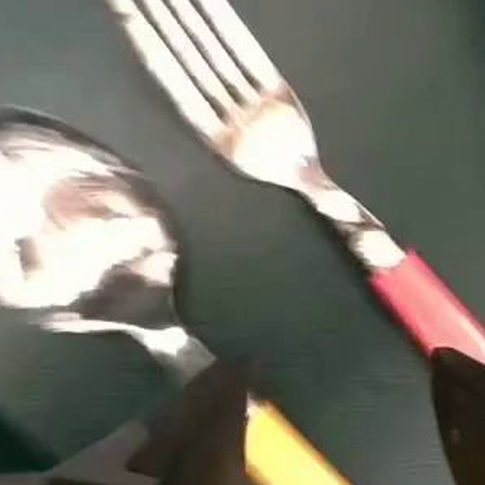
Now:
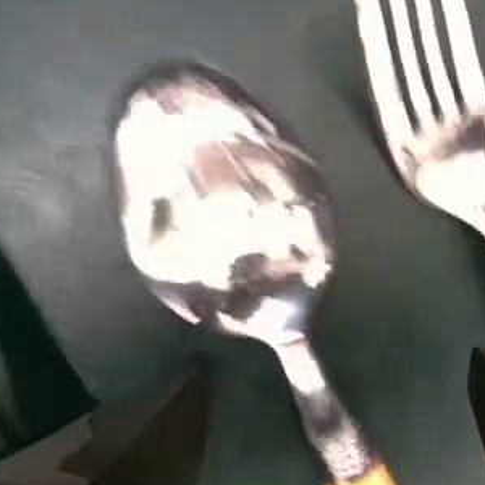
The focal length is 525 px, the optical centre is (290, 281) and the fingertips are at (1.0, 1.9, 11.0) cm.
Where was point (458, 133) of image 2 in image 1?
[264, 112]
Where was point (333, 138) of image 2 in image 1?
[154, 142]
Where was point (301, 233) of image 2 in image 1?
[149, 236]
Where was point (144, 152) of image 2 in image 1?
out of view
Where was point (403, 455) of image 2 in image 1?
[284, 392]
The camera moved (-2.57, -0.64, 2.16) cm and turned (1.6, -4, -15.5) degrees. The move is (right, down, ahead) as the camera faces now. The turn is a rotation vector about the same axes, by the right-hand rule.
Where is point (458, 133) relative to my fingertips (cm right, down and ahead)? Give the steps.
Match in image 1: (264, 112)
Lens distortion: small
With the camera's turn undone = (264, 112) rotated by (-1.6, 4, 15.5) degrees = (344, 132)
Shift in x = 344 - 458 = -114 px
Pixels from centre = 344 - 290 = 54 px
Depth = (focal length * move right - pixels from centre * move ahead) / shift = (525 * (-2.57) - 54 * 2.16) / (-114) = (-1349.25 - 116.64) / (-114) = -1465.89 / (-114) = 12.9 cm
Right of the camera = (x - centre x) * depth / focal length = (458 - 290) * 12.9 / 525 = 4.1 cm
Down from the camera = (y - centre y) * depth / focal length = (133 - 281) * 12.9 / 525 = -3.6 cm
Offset = (right, down, depth) - fingertips = (4.1, -3.6, 12.9) - (1.0, 1.9, 11.0) = (3.1, -5.5, 1.9) cm
Between the fingers? no
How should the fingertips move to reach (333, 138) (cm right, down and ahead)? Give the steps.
Match in image 1: (154, 142)
Lens distortion: small
With the camera's turn undone = (154, 142) rotated by (-1.6, 4, 15.5) degrees = (232, 133)
Shift in x = 232 - 333 = -101 px
Pixels from centre = 232 - 290 = -58 px
Depth = (focal length * move right - pixels from centre * move ahead) / shift = (525 * (-2.57) - (-58) * 2.16) / (-101) = (-1349.25 - (-125.28)) / (-101) = -1223.97 / (-101) = 12.1 cm
Right of the camera = (x - centre x) * depth / focal length = (333 - 290) * 12.1 / 525 = 1.0 cm
Down from the camera = (y - centre y) * depth / focal length = (138 - 281) * 12.1 / 525 = -3.3 cm
Offset = (right, down, depth) - fingertips = (1.0, -3.3, 12.1) - (1.0, 1.9, 11.0) = (0.0, -5.2, 1.1) cm
Between the fingers? no
